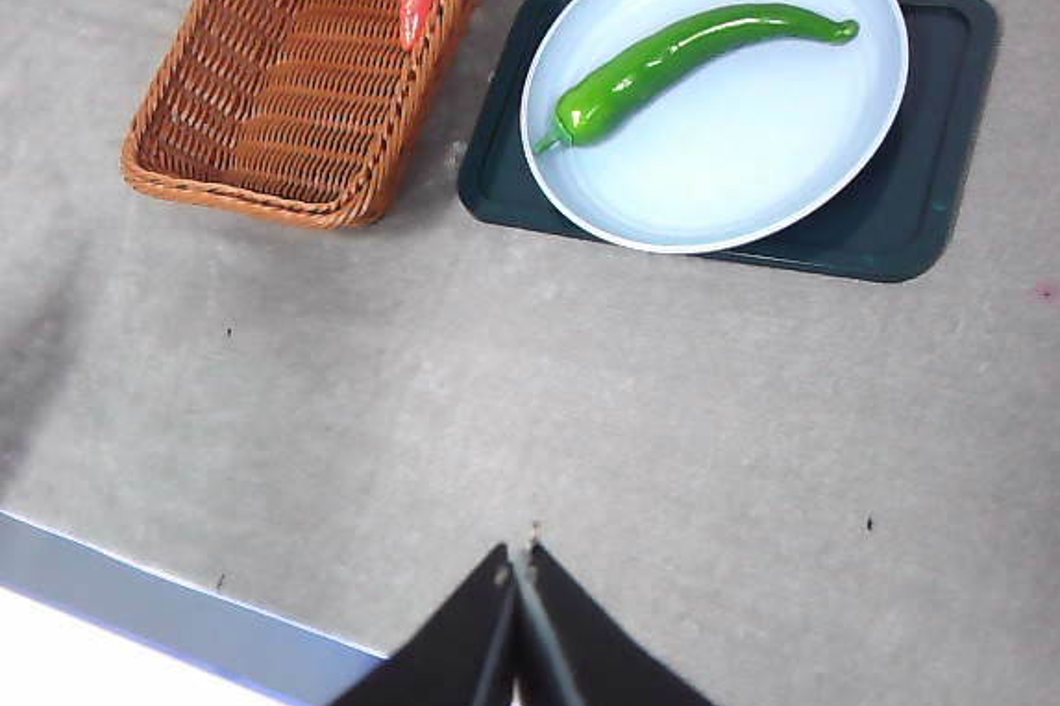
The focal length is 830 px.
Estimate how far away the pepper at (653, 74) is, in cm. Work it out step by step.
Physical span ≈ 14.1 cm
Edge pixels: (555, 113), (813, 11)
Span in pixels = sqrt((813 - 555)^2 + (113 - 11)^2) = 277 px
Depth = focal length * physical span / span in pixels = 830 * 14.1 / 277 = 42.2 cm
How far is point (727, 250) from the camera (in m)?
0.431
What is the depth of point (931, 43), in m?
0.428
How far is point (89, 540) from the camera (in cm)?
52.1
